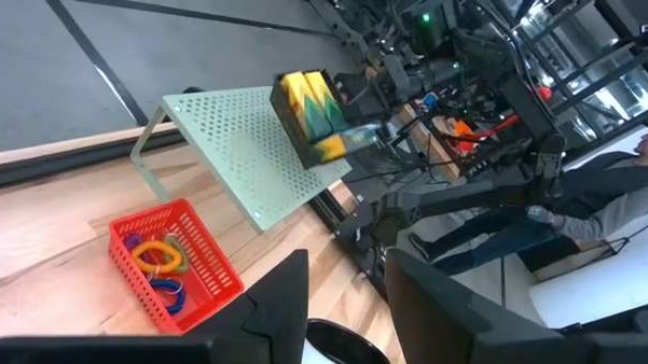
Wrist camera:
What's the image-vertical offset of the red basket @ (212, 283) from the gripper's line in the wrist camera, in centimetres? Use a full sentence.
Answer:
Relative to where the jaws point in the wrist view, the red basket is 22.7 cm down.
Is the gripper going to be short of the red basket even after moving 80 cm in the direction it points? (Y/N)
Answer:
N.
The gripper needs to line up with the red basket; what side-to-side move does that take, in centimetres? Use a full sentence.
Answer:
The lateral shift required before the jaws line up with the red basket is 16.1 cm left.
